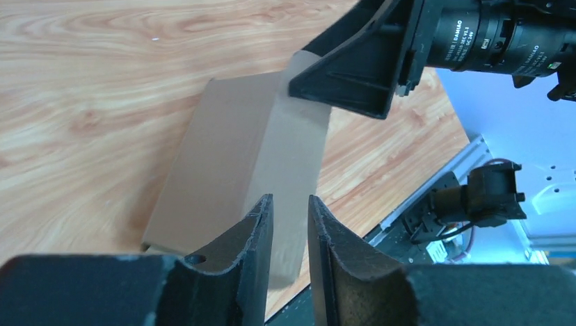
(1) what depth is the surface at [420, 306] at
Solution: About 3.0 cm from the camera.
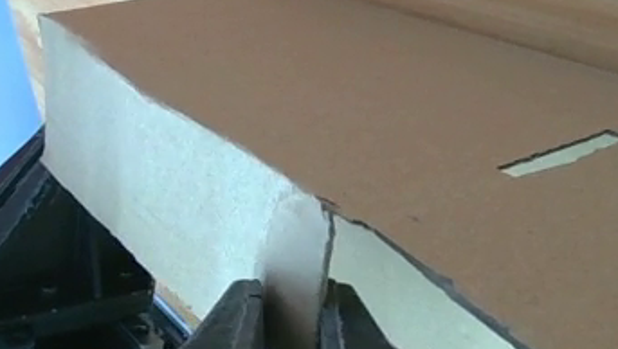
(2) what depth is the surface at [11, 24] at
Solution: About 69.6 cm from the camera.
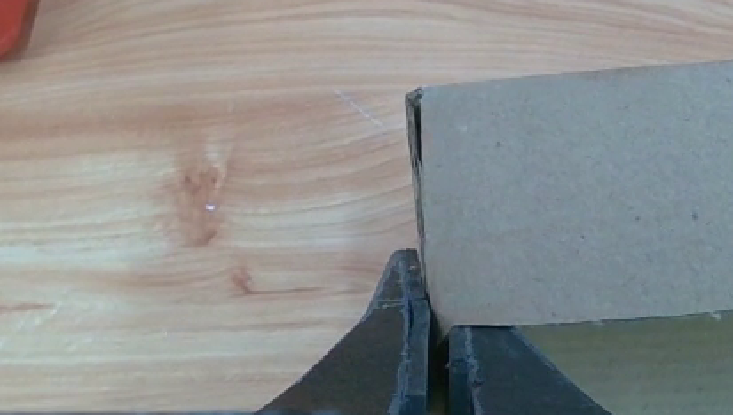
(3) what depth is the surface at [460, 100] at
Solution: About 12.8 cm from the camera.
